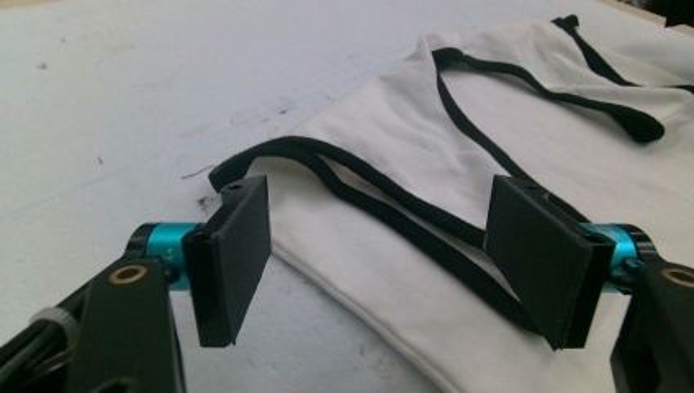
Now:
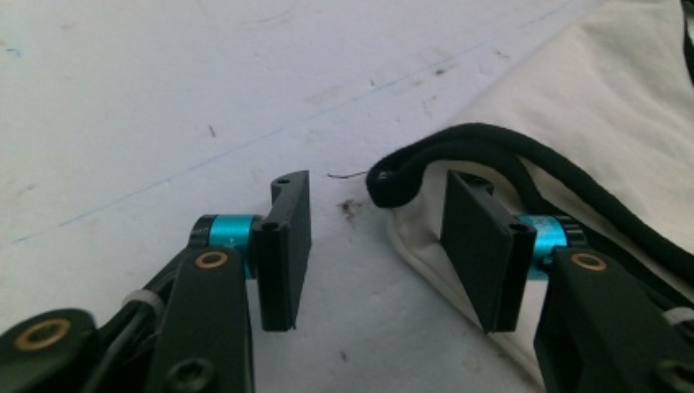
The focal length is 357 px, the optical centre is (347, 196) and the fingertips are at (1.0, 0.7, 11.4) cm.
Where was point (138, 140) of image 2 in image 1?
[35, 170]
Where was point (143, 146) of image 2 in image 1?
[39, 174]
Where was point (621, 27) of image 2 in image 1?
[400, 76]
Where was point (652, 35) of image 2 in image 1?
[418, 80]
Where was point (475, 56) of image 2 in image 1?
[311, 100]
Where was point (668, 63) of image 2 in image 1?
[429, 95]
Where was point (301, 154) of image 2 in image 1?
[172, 171]
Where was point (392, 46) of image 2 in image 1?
[249, 97]
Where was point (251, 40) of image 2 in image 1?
[138, 98]
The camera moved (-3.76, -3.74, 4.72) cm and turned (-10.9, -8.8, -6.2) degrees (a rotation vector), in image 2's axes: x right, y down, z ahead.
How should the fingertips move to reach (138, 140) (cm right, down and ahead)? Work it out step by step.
In image 1: (35, 170)
Lens distortion: small
With the camera's turn undone = (35, 170) rotated by (10.9, 8.8, 6.2) degrees = (119, 78)
Disparity in y = 78 - 140 = -62 px
Pixels from centre = 78 - 196 = -118 px
Depth = (focal length * move down - pixels from centre * move ahead) / disparity = (357 * (-3.74) - (-118) * 4.72) / (-62) = (-1335.18 - (-556.96)) / (-62) = -778.22 / (-62) = 12.6 cm
Right of the camera = (x - centre x) * depth / focal length = (138 - 347) * 12.6 / 357 = -7.4 cm
Down from the camera = (y - centre y) * depth / focal length = (140 - 196) * 12.6 / 357 = -2.0 cm
From the fingertips = (right, down, depth) - fingertips = (-7.4, -2.0, 12.6) - (1.0, 0.7, 11.4) = (-8.4, -2.7, 1.2) cm
Between the fingers? no
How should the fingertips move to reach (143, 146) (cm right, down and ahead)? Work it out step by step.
In image 1: (39, 174)
Lens distortion: small
With the camera's turn undone = (39, 174) rotated by (10.9, 8.8, 6.2) degrees = (122, 82)
Disparity in y = 82 - 146 = -64 px
Pixels from centre = 82 - 196 = -114 px
Depth = (focal length * move down - pixels from centre * move ahead) / disparity = (357 * (-3.74) - (-114) * 4.72) / (-64) = (-1335.18 - (-538.08)) / (-64) = -797.1 / (-64) = 12.5 cm
Right of the camera = (x - centre x) * depth / focal length = (143 - 347) * 12.5 / 357 = -7.1 cm
Down from the camera = (y - centre y) * depth / focal length = (146 - 196) * 12.5 / 357 = -1.8 cm
From the fingertips = (right, down, depth) - fingertips = (-7.1, -1.8, 12.5) - (1.0, 0.7, 11.4) = (-8.1, -2.5, 1.1) cm
Between the fingers? no
